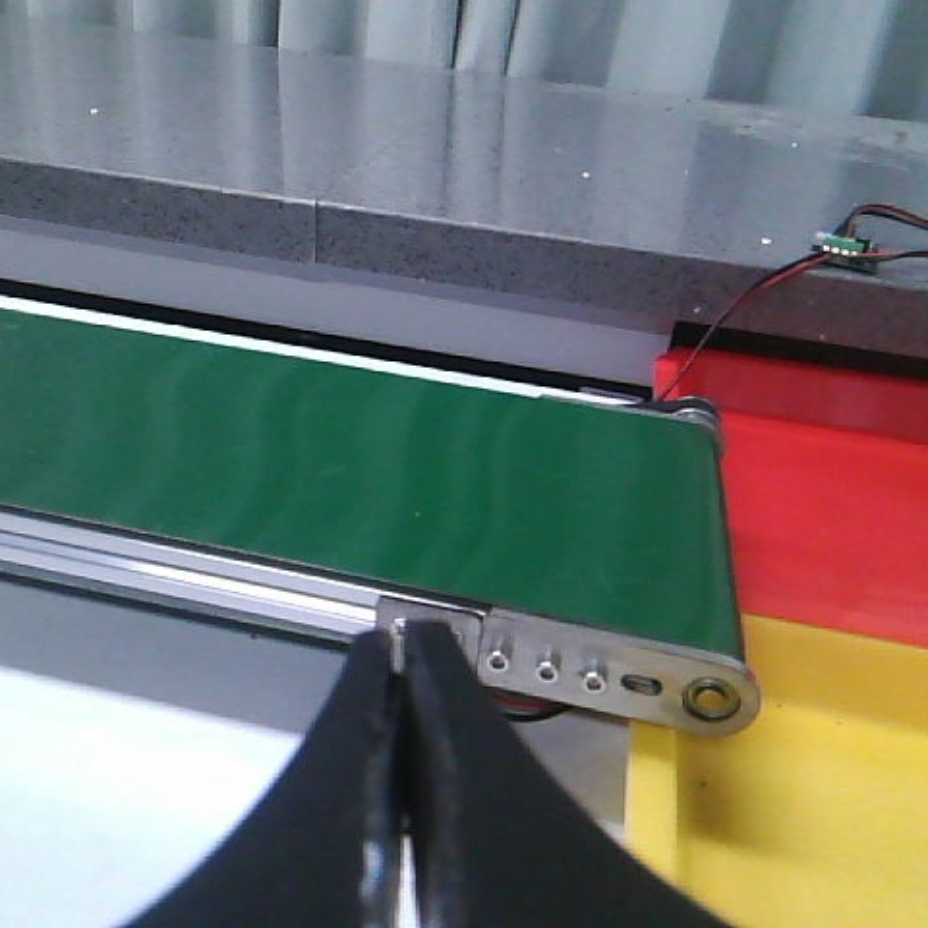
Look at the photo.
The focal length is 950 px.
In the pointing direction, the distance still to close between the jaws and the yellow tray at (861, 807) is 6.3 inches.
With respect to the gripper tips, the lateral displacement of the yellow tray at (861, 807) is 6.0 inches right.
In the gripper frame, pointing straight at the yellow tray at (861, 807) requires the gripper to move down.
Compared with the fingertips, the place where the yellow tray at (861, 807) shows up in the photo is lower.
